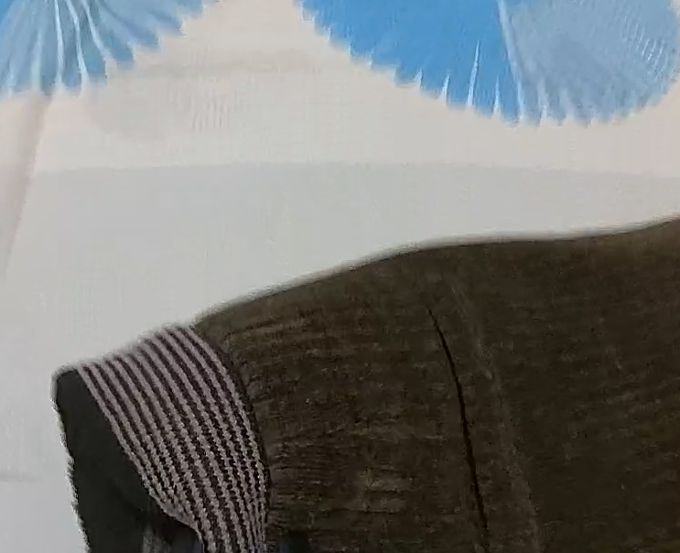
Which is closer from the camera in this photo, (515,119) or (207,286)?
(207,286)

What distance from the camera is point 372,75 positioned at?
351 millimetres

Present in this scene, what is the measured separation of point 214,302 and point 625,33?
1.051 ft

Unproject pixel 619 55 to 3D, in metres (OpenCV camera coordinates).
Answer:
(0.175, -0.141, 0.387)

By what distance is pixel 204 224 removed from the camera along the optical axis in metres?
0.295

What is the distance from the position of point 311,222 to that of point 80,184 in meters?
0.109

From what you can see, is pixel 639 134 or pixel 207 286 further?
pixel 639 134

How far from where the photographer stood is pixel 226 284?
0.281 meters

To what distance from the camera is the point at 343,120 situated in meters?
0.333

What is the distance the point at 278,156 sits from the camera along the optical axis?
1.042ft

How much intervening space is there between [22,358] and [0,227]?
7.0 centimetres

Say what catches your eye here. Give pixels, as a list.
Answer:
- brown pants (673, 462)

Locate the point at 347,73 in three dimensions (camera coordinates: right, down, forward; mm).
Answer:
(6, -107, 350)

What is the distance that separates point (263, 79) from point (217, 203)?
0.083 meters

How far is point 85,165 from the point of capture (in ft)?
1.008

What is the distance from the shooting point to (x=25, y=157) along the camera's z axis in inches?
12.10

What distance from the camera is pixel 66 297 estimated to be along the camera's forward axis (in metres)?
0.272

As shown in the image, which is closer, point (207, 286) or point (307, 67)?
point (207, 286)
